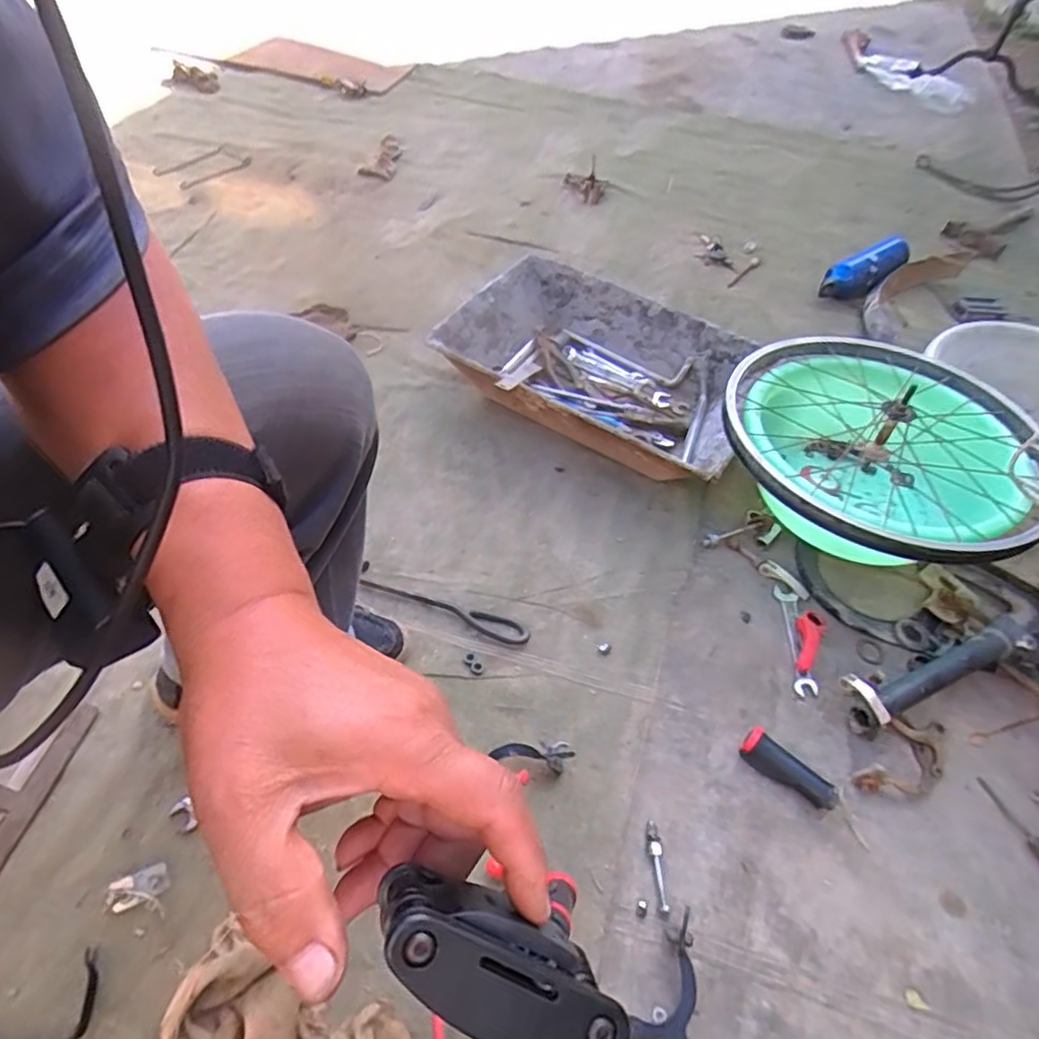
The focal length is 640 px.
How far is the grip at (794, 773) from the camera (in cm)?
70.2
